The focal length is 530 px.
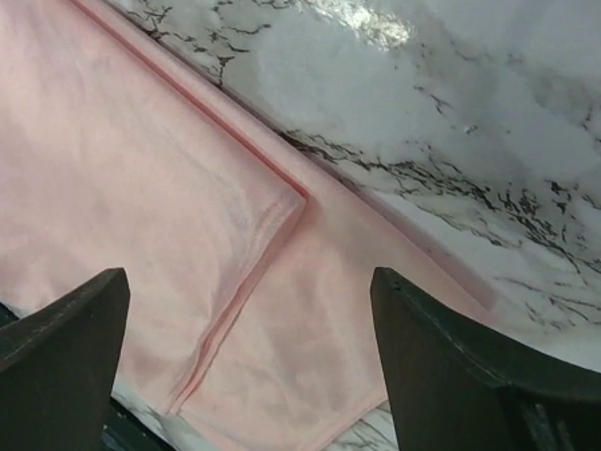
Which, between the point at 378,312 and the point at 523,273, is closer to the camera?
the point at 378,312

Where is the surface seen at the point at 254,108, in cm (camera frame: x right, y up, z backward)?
(-1.7, 4.2, -18.8)

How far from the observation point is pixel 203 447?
0.370 m

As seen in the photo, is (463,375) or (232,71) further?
(232,71)

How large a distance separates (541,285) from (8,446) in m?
0.150

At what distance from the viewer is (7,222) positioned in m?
0.347

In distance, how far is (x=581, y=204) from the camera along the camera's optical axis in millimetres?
149

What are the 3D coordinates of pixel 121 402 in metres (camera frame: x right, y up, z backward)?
(-0.142, -0.139, -0.411)

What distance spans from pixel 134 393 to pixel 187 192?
0.219 m

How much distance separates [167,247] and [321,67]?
13.6 centimetres

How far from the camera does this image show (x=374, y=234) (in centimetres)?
19.1

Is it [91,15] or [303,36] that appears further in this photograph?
[91,15]

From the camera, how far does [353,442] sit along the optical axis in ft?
0.877

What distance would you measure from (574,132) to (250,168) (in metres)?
0.112

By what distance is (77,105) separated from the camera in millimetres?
240

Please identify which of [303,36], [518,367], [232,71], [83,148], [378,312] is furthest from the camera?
[83,148]

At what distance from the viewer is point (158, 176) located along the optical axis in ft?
0.778

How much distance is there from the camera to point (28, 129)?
0.273 m

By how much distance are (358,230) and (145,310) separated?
16.8cm

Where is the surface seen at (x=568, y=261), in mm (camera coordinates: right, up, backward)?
(79, -10, -159)

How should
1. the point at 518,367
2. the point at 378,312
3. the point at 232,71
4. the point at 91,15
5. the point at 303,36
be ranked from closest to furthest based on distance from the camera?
the point at 518,367 < the point at 378,312 < the point at 303,36 < the point at 232,71 < the point at 91,15

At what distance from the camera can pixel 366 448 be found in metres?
0.264

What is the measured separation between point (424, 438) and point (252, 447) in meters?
0.251
